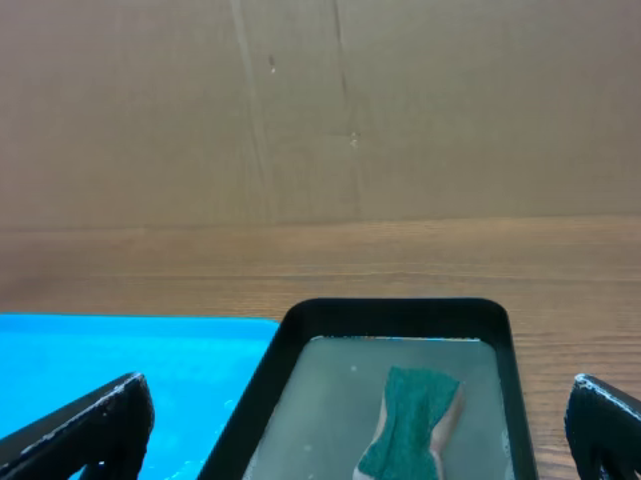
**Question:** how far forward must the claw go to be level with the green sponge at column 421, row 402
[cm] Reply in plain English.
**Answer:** The forward distance from the fingertips along the approach axis to the green sponge at column 421, row 402 is 14.9 cm.

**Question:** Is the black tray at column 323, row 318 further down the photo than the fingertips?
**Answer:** No.

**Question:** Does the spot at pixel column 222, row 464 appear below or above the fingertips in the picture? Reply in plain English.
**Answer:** In the picture, the spot at pixel column 222, row 464 is below the fingertips.

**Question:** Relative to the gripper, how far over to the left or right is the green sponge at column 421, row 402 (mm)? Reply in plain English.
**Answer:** Lining my fingers up with the green sponge at column 421, row 402 takes a sideways move of 43 mm right.

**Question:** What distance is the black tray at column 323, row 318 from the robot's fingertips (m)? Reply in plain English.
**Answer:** The straight-line distance between the gripper tips and the black tray at column 323, row 318 is 0.310 m.

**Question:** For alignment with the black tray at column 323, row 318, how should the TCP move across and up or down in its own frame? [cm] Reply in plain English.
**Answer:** The sideways and vertical offset from the gripper's axis to the black tray at column 323, row 318 is 3.2 cm left and 16.2 cm down.

